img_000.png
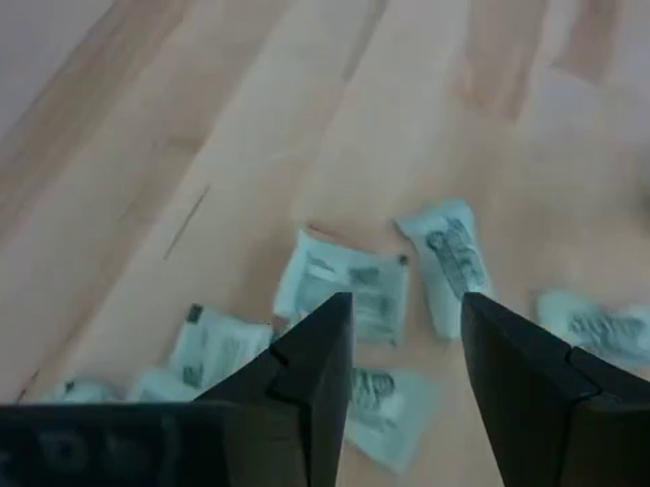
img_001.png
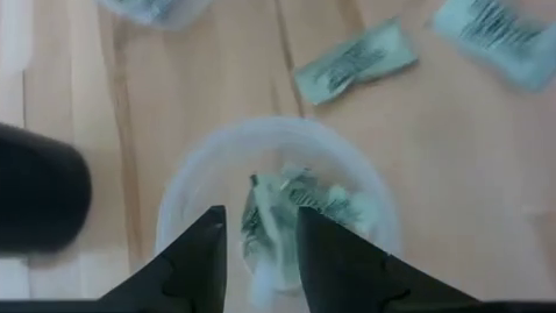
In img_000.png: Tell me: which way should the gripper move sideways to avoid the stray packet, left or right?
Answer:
left
